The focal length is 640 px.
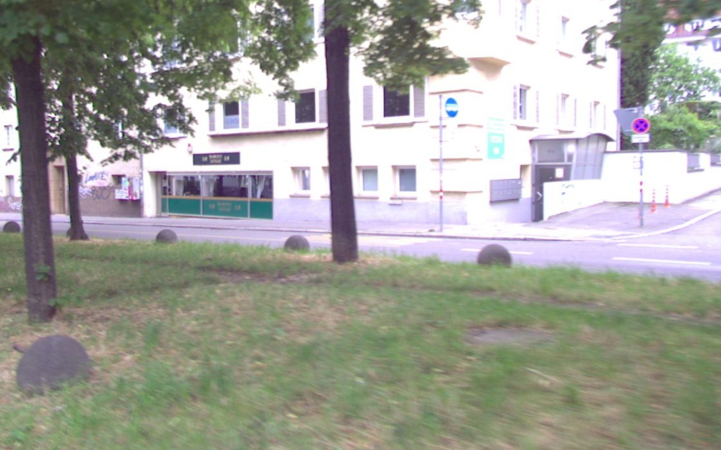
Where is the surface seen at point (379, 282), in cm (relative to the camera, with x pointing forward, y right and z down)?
(771, 20, 65)

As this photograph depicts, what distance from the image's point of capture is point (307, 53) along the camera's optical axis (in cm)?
1066

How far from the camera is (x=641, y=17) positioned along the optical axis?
20.1 ft

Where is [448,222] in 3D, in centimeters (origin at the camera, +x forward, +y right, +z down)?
(2005, 264, -9)

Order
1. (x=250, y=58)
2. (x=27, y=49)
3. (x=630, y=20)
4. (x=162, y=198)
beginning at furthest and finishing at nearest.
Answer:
(x=162, y=198)
(x=250, y=58)
(x=630, y=20)
(x=27, y=49)

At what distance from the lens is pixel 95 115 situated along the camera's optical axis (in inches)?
363

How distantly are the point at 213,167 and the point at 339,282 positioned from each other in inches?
774

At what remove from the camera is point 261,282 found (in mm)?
8206

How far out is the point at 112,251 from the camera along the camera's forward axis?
11.7m

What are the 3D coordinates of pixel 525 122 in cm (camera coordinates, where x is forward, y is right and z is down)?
(2368, 586, -362)

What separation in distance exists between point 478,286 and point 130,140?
554cm

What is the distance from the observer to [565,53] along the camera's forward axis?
2612 centimetres

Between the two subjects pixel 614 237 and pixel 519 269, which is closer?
pixel 519 269

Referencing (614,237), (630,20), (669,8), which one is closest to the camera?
(669,8)

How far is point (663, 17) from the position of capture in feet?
20.0

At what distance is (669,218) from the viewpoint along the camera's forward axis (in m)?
20.0

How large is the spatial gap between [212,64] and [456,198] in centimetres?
1137

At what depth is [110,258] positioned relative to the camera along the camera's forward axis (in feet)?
35.2

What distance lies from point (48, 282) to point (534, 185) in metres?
18.9

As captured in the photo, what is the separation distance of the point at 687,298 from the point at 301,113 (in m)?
21.4

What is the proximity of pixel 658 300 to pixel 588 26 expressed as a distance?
9.63 feet

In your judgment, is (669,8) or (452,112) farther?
(452,112)

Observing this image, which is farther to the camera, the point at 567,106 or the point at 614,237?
the point at 567,106
